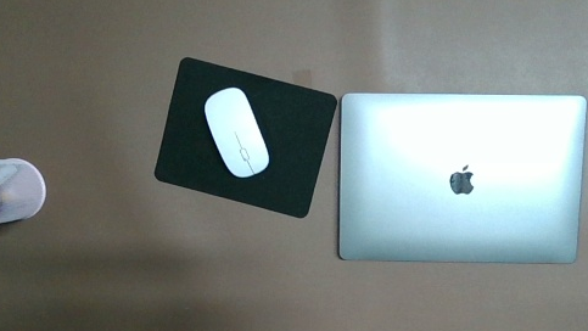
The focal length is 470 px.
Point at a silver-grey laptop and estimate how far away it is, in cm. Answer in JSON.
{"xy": [455, 178], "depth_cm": 59.2}
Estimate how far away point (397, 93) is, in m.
0.591
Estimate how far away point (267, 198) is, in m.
0.612
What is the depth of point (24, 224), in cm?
63.0
